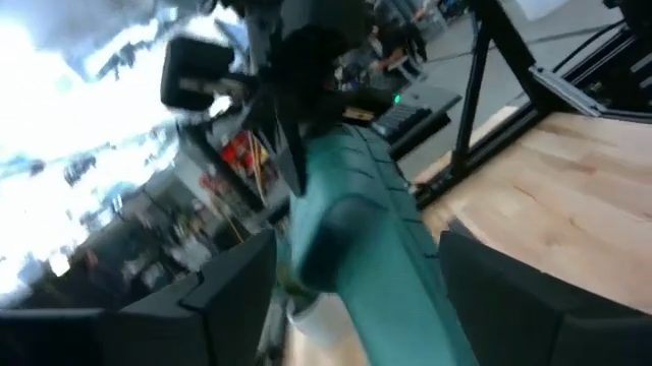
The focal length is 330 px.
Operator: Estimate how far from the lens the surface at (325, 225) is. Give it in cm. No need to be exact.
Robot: Approx. 19 cm.
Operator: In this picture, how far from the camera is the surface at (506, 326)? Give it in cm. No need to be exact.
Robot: Approx. 7 cm.
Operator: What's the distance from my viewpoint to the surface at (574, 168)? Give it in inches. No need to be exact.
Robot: Approx. 20 in.
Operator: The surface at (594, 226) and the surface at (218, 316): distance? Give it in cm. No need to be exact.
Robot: Approx. 50 cm.
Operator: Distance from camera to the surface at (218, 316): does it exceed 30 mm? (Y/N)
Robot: Y.
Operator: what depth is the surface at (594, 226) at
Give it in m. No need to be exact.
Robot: Approx. 0.41 m.
